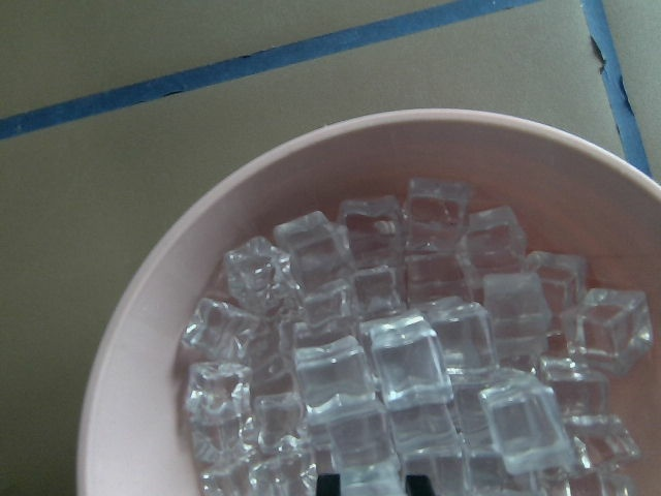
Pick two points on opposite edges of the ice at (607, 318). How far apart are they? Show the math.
Actual size: about 2.9 cm
Endpoints: (607, 289), (607, 371)
Size in pixels = 371 - 289 = 82 px
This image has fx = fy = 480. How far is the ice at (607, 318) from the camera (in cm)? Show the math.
Distance = focal length * actual size / size in pixels = 480 * 2.9 / 82 = 17.0 cm
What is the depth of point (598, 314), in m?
0.172
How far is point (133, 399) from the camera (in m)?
0.151
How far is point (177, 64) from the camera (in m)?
0.236
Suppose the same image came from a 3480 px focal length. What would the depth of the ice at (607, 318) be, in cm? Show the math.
Distance = focal length * actual size / size in pixels = 3480 * 2.9 / 82 = 123.1 cm
